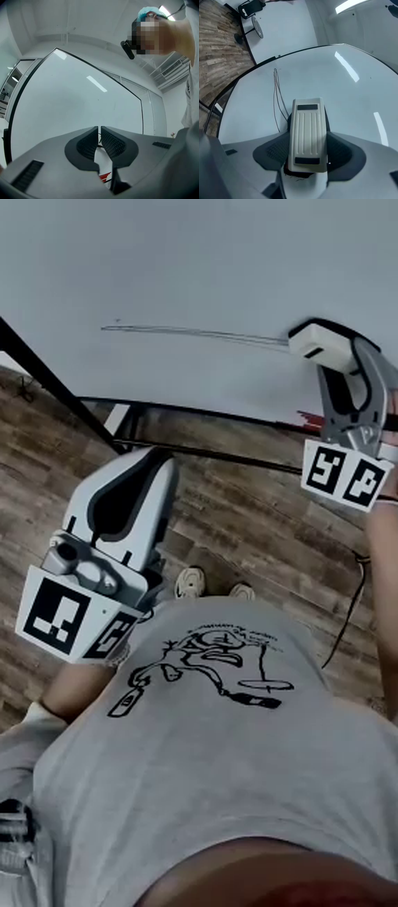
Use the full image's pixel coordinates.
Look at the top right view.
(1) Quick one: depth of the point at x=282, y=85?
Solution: Around 20.6 cm.
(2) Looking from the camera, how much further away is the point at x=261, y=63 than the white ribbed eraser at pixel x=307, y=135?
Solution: Around 33.0 cm.
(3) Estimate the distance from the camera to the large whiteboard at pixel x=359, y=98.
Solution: Around 11.4 cm.
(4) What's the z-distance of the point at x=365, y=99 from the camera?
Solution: Around 10.7 cm.
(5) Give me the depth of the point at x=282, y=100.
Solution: Around 16.8 cm.
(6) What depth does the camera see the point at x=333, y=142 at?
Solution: Around 6.2 cm.
